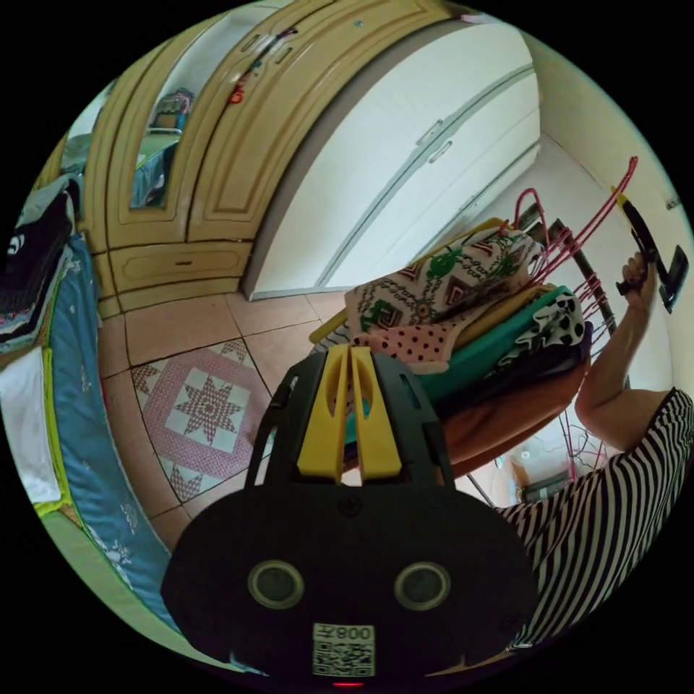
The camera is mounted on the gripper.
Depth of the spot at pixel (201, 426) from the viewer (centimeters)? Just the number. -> 85.7
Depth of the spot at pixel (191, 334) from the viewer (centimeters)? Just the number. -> 103.9
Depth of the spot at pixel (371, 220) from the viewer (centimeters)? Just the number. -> 134.7
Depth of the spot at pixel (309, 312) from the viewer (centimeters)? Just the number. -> 178.0
